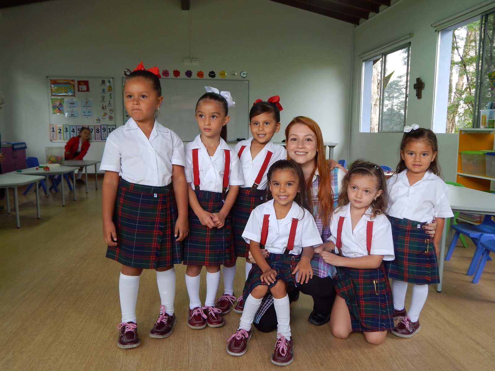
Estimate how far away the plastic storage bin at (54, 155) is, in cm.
542.2
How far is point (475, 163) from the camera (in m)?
3.703
